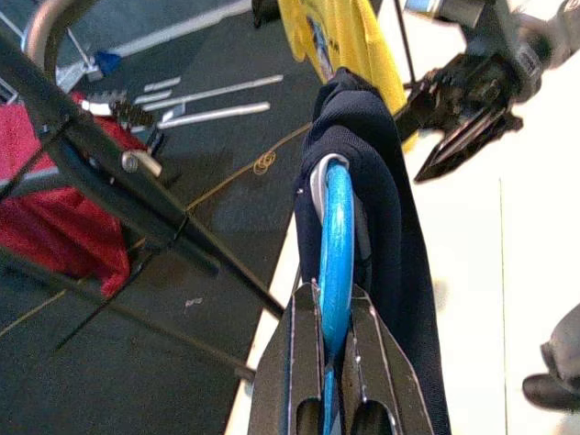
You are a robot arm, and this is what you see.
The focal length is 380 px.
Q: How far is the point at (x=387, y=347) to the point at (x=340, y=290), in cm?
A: ~1.5 centimeters
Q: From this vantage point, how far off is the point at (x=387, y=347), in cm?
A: Close to 7.6 centimeters.
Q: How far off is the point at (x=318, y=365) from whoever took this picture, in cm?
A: The camera is 7.2 centimeters from the point at (x=318, y=365).
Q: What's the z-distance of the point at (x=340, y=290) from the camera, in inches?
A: 3.3 inches.
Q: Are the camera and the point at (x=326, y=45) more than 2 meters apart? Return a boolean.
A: False
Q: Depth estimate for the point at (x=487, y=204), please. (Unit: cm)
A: About 105.7 centimeters.
